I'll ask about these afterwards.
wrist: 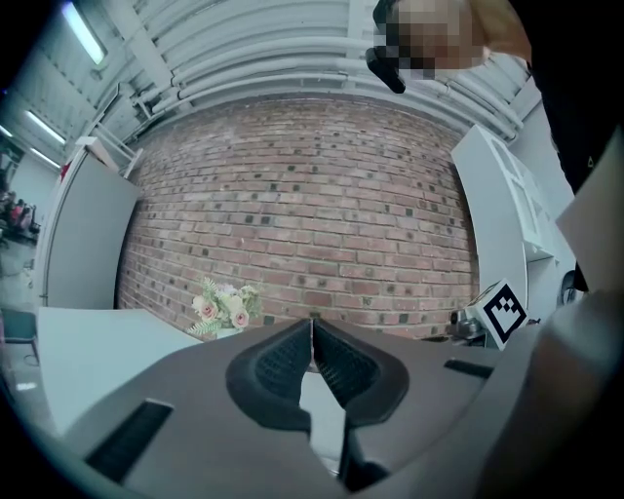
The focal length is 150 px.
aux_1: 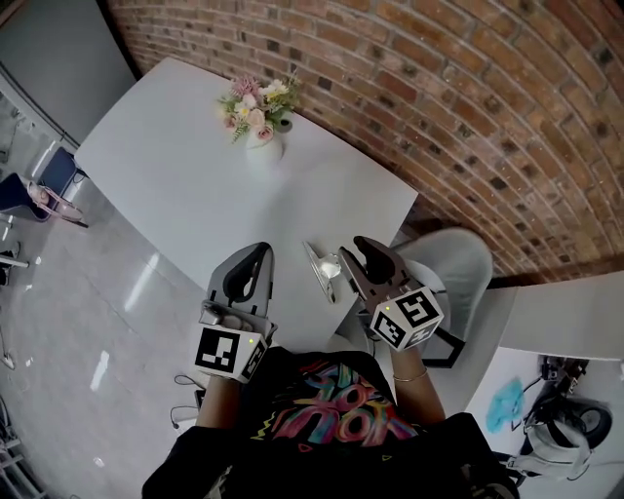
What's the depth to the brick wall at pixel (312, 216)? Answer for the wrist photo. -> About 0.642 m.
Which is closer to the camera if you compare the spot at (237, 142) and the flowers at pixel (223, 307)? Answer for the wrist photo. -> The flowers at pixel (223, 307).
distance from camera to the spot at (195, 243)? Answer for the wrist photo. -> About 0.641 m.
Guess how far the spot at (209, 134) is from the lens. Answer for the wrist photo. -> About 0.850 m.
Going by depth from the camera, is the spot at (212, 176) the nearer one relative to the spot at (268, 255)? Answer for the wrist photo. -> No.
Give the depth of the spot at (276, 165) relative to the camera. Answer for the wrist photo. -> About 0.719 m.
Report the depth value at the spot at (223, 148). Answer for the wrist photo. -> About 0.789 m.
